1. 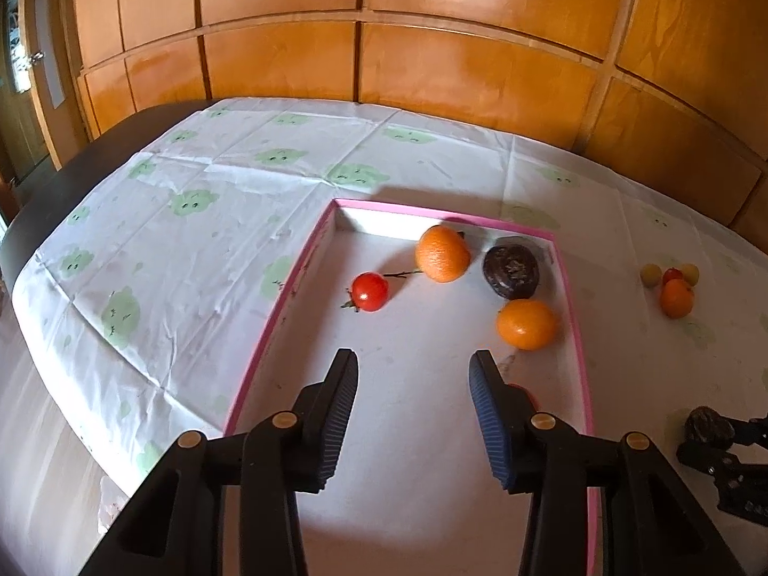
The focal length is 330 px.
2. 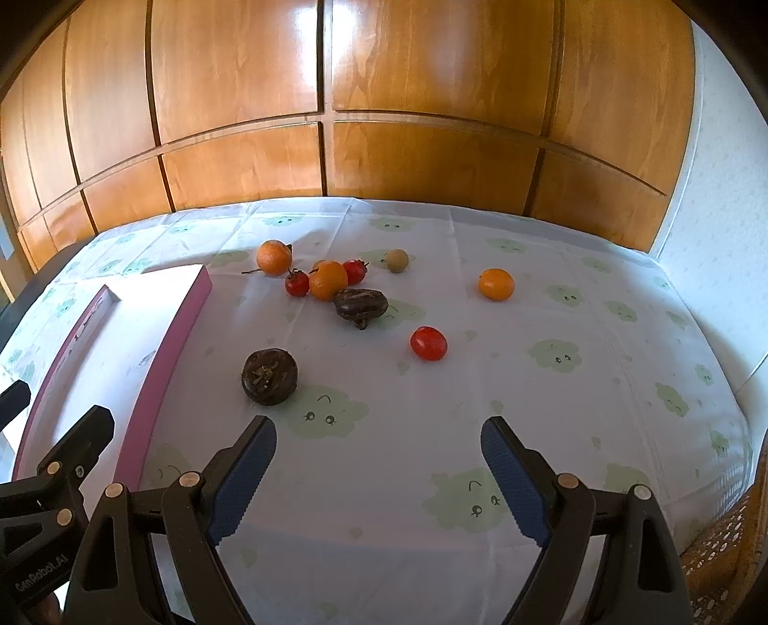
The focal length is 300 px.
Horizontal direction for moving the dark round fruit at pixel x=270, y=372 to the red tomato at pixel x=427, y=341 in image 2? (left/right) right
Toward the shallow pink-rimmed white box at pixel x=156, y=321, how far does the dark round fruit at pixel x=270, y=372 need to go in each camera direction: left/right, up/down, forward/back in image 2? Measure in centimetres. left: 17, up: 4, forward: 6
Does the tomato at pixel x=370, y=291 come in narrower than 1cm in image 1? no
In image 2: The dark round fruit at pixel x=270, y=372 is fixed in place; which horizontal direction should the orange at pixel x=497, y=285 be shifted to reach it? left
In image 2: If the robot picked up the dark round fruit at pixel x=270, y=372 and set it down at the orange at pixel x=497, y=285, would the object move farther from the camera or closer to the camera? farther
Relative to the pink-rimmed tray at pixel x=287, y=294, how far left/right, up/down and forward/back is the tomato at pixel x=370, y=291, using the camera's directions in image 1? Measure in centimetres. right: 5, up: 0, forward: 1
